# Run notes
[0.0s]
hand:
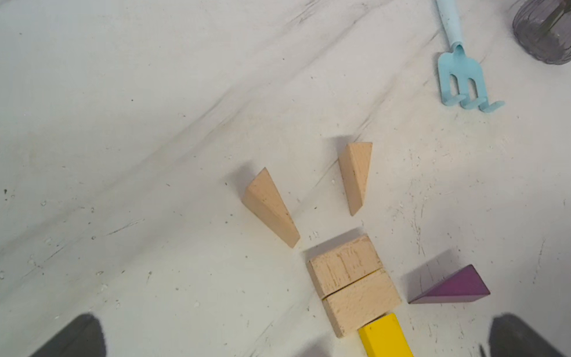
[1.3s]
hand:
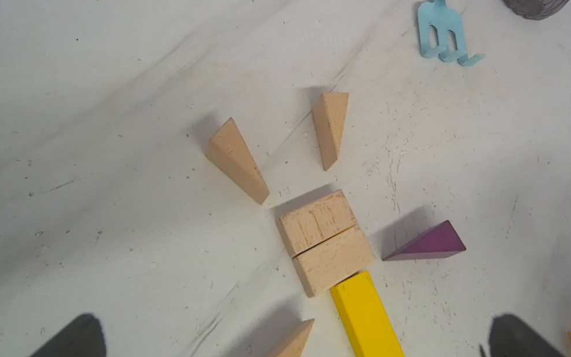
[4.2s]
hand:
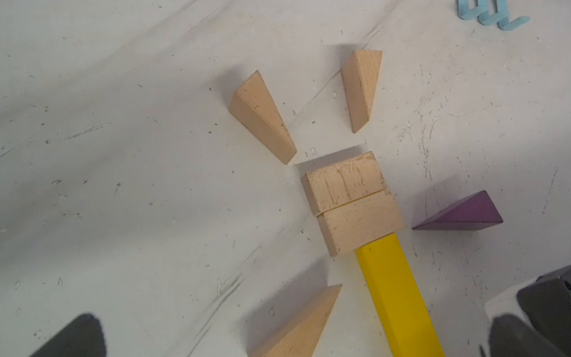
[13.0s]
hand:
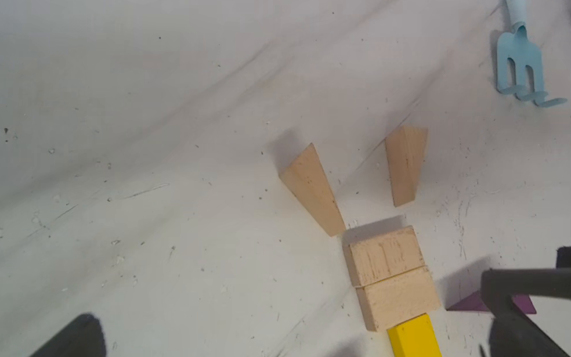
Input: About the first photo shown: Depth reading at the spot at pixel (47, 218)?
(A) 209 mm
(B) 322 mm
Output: (B)
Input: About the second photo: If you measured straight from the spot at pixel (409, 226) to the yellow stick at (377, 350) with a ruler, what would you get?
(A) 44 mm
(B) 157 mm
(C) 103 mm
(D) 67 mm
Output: (C)
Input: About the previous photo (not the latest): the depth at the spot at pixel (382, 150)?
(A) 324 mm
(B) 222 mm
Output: (A)
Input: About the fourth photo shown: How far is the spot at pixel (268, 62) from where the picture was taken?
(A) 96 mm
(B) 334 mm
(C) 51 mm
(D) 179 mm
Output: (B)
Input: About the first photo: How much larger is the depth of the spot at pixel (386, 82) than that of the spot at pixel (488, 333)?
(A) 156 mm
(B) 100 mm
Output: (B)
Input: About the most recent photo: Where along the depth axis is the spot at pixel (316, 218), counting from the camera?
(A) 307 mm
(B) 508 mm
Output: (A)
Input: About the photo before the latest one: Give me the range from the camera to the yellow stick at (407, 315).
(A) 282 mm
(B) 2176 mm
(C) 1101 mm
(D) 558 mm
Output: (A)
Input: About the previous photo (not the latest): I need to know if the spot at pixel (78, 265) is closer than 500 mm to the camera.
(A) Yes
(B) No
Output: (A)
